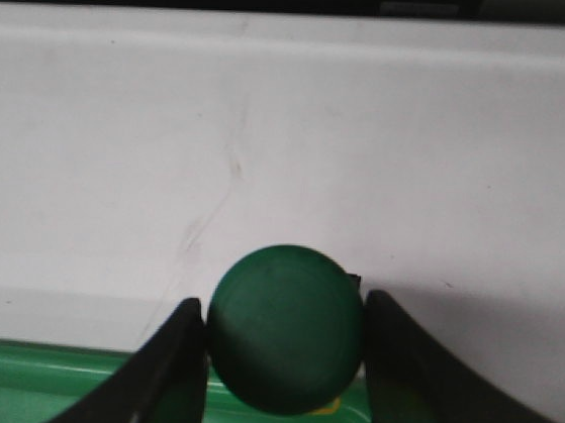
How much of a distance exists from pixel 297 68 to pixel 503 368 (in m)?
0.161

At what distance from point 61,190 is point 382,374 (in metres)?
0.189

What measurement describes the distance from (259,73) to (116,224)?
0.098 meters

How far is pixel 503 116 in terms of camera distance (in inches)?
8.88

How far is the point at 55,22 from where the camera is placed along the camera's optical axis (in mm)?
253

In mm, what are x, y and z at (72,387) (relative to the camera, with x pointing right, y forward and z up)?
(-83, 200, -69)

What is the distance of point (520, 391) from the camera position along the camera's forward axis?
0.200 metres

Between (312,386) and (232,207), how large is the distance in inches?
5.32

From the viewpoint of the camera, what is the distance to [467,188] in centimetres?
22.1

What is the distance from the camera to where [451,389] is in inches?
2.97

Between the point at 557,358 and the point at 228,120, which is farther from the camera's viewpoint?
the point at 228,120

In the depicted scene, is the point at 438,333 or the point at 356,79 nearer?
the point at 438,333

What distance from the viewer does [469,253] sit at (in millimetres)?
216

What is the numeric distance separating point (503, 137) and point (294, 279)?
160 mm

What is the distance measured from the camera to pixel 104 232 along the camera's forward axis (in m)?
0.229

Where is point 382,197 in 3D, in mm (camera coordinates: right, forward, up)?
(45, 224, 6)

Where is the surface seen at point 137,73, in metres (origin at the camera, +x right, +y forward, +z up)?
(-0.071, 0.244, 0.068)

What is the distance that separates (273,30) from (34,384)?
190 millimetres

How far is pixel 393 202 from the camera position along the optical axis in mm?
223

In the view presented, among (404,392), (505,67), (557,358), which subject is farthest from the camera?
(505,67)

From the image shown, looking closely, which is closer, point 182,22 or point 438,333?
point 438,333

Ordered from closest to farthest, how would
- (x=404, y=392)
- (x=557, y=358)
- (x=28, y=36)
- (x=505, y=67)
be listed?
1. (x=404, y=392)
2. (x=557, y=358)
3. (x=505, y=67)
4. (x=28, y=36)

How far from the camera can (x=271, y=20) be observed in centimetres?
24.4
